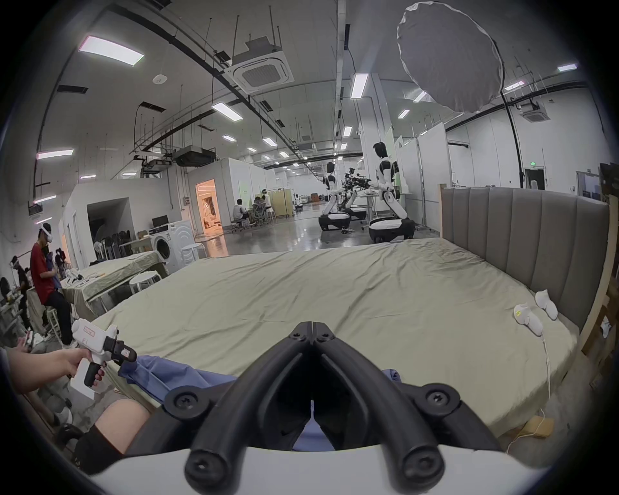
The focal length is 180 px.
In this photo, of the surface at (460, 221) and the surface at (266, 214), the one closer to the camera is the surface at (460, 221).
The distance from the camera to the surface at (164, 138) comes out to 3.9 meters.
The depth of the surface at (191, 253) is 2.5 meters.
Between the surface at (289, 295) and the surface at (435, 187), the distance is 3.1 meters.
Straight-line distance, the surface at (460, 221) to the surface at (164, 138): 7.1 meters.
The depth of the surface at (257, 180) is 8.1 meters.
